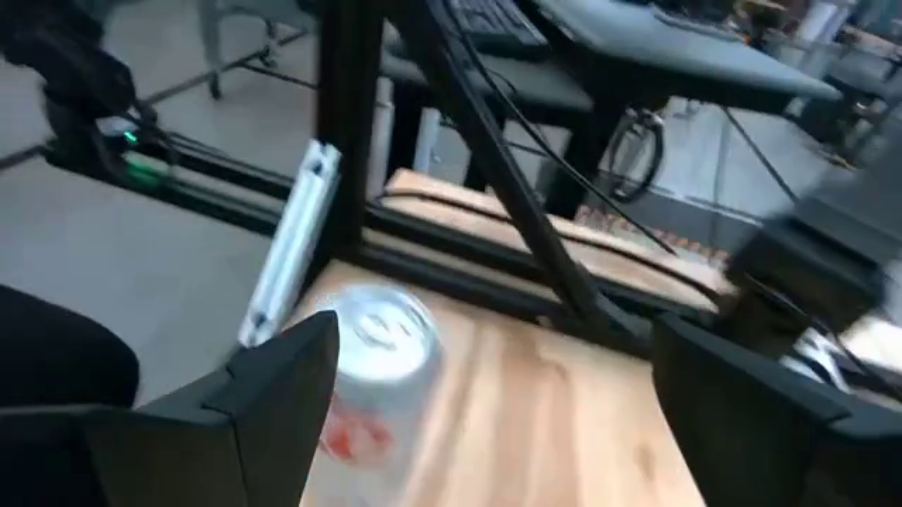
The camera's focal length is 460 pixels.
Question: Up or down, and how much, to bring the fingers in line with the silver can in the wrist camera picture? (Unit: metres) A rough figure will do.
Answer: down 0.05

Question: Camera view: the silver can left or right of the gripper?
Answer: left

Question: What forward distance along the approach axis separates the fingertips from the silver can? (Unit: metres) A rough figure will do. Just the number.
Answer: 0.06

